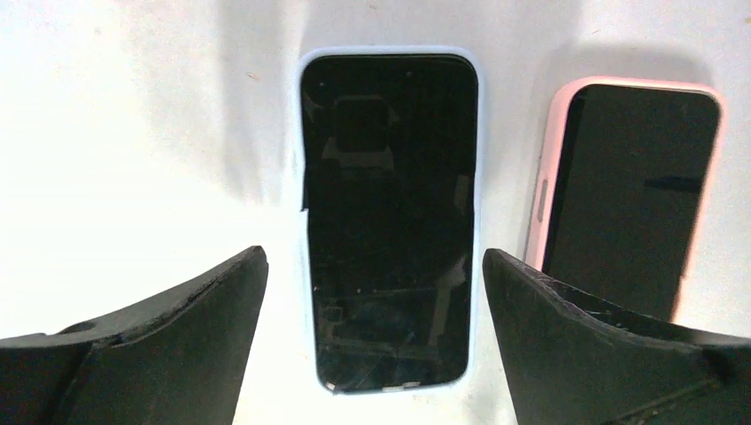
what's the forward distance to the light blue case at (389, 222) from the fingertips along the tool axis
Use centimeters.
1.7 cm
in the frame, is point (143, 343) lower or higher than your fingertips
lower
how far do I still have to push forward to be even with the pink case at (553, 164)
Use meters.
0.037 m
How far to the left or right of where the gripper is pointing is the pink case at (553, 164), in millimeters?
right: 77 mm
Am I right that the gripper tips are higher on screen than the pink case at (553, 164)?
no
